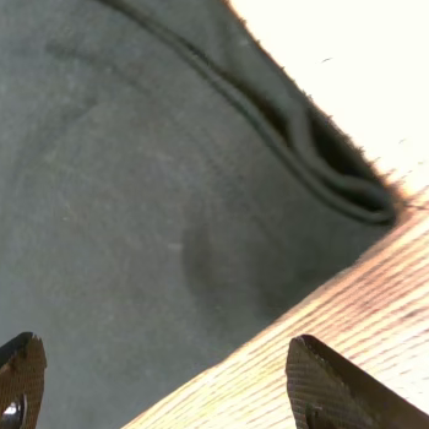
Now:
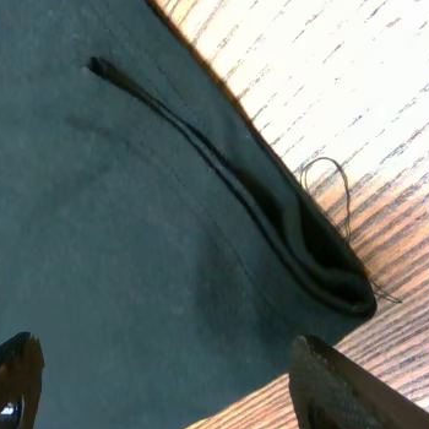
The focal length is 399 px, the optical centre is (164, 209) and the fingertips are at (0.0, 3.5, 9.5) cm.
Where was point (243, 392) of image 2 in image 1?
[253, 330]
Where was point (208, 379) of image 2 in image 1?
[214, 320]
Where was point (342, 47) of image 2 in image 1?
out of view
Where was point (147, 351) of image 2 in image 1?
[146, 297]
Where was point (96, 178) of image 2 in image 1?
[82, 113]
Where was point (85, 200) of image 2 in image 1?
[72, 139]
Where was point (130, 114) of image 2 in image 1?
[114, 32]
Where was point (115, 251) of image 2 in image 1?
[108, 193]
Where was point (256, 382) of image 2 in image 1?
[264, 319]
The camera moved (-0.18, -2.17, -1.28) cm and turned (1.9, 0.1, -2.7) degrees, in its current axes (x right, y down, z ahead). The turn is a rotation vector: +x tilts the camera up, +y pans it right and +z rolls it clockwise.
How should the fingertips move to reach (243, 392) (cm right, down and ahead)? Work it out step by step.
Match in image 1: (253, 330)
Lens distortion: small
Without the rotation = (253, 330) rotated by (-1.9, -0.1, 2.7) degrees = (247, 349)
Shift in y = 349 - 392 = -43 px
Pixels from centre = 349 - 209 = 140 px
Depth = (focal length · move down - pixels from centre · move ahead) / shift = (399 · (-2.17) - 140 · (-1.28)) / (-43) = (-865.83 - (-179.2)) / (-43) = -686.63 / (-43) = 16.0 cm
Right of the camera = (x - centre x) · depth / focal length = (243 - 164) · 16.0 / 399 = 3.2 cm
Down from the camera = (y - centre y) · depth / focal length = (392 - 209) · 16.0 / 399 = 7.3 cm
From the fingertips = (right, down, depth) - fingertips = (3.2, 7.3, 16.0) - (0.0, 3.5, 9.5) = (3.2, 3.8, 6.5) cm
Between the fingers? no
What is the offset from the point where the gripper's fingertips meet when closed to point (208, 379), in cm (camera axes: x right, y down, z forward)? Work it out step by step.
Match in image 1: (214, 320)
Lens distortion: small
Without the rotation = (214, 320) rotated by (-1.9, -0.1, 2.7) degrees = (208, 337)
Shift in y = 337 - 379 = -42 px
Pixels from centre = 337 - 209 = 128 px
Depth = (focal length · move down - pixels from centre · move ahead) / shift = (399 · (-2.17) - 128 · (-1.28)) / (-42) = (-865.83 - (-163.84)) / (-42) = -701.99 / (-42) = 16.7 cm
Right of the camera = (x - centre x) · depth / focal length = (208 - 164) · 16.7 / 399 = 1.8 cm
Down from the camera = (y - centre y) · depth / focal length = (379 - 209) · 16.7 / 399 = 7.1 cm
From the fingertips = (right, down, depth) - fingertips = (1.8, 7.1, 16.7) - (0.0, 3.5, 9.5) = (1.8, 3.6, 7.2) cm
Between the fingers? no
